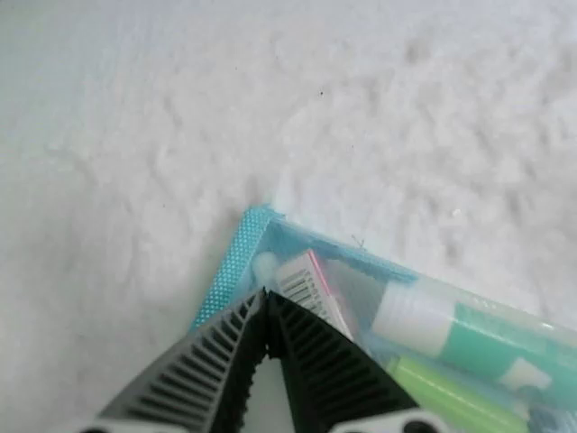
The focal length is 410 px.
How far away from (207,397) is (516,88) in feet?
0.53

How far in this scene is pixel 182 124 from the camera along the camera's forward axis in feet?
0.58

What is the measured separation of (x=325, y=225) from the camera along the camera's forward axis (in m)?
0.16

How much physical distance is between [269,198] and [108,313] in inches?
3.01

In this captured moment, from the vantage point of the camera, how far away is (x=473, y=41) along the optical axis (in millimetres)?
169

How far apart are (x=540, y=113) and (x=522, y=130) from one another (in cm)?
1.0

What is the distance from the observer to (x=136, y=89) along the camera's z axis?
0.596 ft

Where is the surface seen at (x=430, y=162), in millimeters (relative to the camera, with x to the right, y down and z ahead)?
(59, -19, 163)

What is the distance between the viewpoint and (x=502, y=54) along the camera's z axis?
0.550 feet

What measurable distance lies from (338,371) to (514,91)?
136mm

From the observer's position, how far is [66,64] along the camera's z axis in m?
0.19

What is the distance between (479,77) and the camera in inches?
6.52

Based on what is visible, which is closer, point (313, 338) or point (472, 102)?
point (313, 338)

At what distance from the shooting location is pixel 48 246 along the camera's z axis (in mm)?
172

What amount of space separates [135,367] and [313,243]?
0.08 meters

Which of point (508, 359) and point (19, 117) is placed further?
point (19, 117)

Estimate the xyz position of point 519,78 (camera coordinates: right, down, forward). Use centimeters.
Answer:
(9.6, -5.4, 16.6)

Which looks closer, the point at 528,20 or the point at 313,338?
the point at 313,338

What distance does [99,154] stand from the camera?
7.00 inches

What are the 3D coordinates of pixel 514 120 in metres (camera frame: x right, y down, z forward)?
(0.092, -0.036, 0.163)

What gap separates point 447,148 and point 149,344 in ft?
0.45
